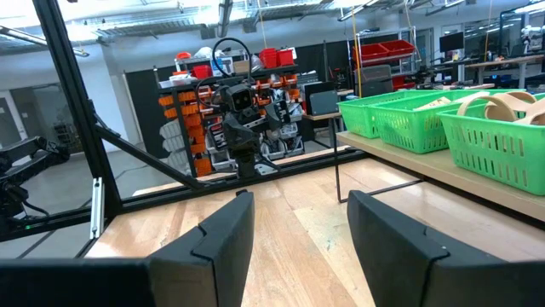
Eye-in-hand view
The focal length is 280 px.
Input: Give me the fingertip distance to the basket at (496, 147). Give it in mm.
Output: I'd put it at 210 millimeters.
